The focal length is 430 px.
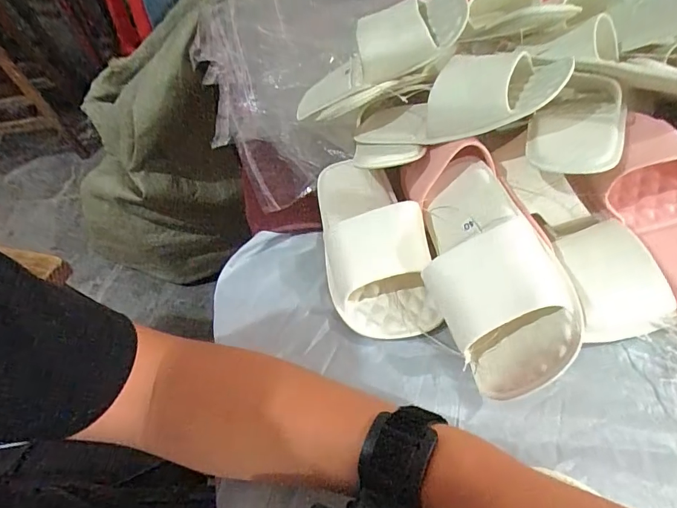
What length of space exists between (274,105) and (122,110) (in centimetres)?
52.1

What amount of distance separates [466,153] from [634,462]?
0.28 meters

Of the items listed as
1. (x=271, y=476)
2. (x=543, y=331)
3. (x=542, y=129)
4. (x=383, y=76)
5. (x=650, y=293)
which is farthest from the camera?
(x=383, y=76)

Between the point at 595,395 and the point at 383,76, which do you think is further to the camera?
the point at 383,76

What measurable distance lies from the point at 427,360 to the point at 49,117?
5.260ft

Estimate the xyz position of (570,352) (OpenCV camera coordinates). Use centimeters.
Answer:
(15.8, 6.7, 27.7)

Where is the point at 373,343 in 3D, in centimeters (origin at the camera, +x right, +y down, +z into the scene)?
(3.1, 7.6, 36.1)

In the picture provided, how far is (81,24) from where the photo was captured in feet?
5.43

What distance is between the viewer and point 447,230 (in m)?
0.42

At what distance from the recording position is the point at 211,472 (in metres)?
0.29

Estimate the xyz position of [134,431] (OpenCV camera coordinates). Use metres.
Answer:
(-0.130, 0.115, 0.289)

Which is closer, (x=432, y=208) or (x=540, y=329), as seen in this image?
(x=540, y=329)

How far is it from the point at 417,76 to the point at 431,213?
0.18 meters

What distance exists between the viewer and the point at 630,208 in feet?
1.22

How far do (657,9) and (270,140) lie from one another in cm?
47.6

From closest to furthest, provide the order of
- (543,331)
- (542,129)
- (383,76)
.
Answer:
(543,331), (542,129), (383,76)

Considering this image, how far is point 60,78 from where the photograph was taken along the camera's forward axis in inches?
60.27

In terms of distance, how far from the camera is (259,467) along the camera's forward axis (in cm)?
26.6

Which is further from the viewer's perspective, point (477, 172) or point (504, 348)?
point (477, 172)

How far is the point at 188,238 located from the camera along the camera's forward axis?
42.62 inches

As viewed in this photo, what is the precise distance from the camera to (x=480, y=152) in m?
0.39

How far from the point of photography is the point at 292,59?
588 mm

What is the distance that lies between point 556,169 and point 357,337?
0.22m
